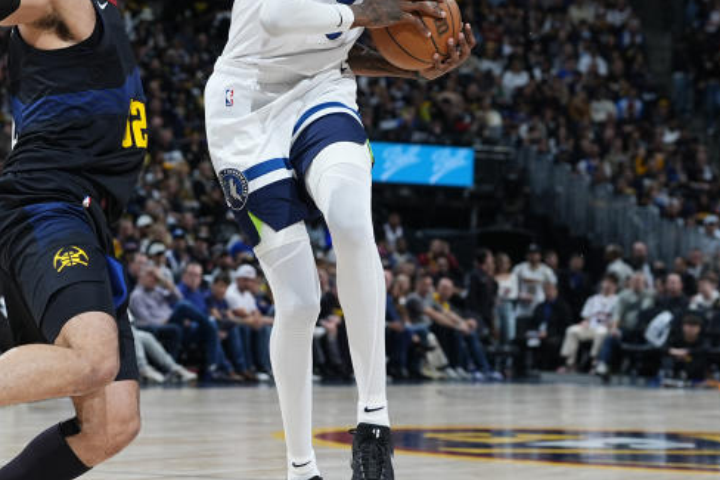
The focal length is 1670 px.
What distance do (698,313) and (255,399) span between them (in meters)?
8.36

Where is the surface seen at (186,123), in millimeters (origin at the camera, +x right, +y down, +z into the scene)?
(-2753, -1854, 26376)

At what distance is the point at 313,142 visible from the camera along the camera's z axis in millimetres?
5147

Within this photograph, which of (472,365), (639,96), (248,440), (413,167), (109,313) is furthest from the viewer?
(639,96)

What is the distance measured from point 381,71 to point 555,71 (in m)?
27.1

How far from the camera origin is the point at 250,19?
5.28 metres

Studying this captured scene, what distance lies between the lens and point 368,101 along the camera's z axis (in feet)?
93.5

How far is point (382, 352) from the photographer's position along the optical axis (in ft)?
16.9

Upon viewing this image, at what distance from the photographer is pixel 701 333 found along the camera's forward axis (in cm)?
2097

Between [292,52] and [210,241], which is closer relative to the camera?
[292,52]

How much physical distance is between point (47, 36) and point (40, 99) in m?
0.19

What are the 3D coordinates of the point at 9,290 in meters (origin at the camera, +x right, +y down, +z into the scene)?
(-1.08, 0.15, 5.06)

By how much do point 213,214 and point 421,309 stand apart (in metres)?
4.43

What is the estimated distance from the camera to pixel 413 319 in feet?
67.0

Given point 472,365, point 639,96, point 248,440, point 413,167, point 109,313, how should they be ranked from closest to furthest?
point 109,313, point 248,440, point 472,365, point 413,167, point 639,96

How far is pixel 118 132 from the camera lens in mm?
4738

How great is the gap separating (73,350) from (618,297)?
1892 cm

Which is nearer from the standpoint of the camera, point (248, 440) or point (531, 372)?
point (248, 440)

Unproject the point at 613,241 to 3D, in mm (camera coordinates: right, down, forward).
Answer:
(3928, 22, 26339)

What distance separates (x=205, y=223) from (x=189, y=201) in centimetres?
41

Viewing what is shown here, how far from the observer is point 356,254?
5014 mm

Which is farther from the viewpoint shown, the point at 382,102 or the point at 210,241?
the point at 382,102

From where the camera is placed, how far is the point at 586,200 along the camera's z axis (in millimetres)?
27081
